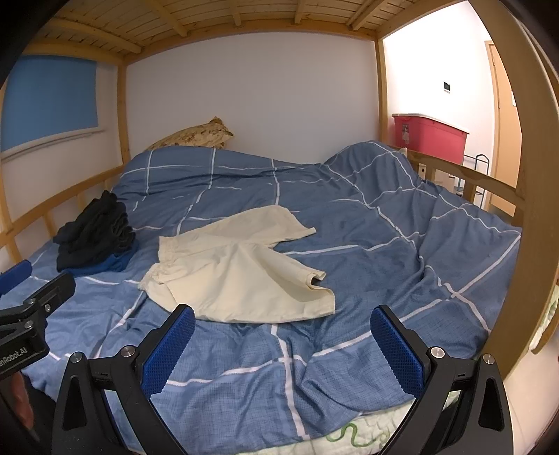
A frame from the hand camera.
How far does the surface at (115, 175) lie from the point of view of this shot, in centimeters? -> About 111.6 centimeters
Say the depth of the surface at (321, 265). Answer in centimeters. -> About 42.8 centimeters
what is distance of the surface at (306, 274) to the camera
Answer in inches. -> About 13.1 inches
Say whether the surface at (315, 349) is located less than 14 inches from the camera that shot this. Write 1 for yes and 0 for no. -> 1
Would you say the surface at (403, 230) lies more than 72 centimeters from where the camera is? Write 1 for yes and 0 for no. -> 0
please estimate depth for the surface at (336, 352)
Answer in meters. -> About 0.237 meters
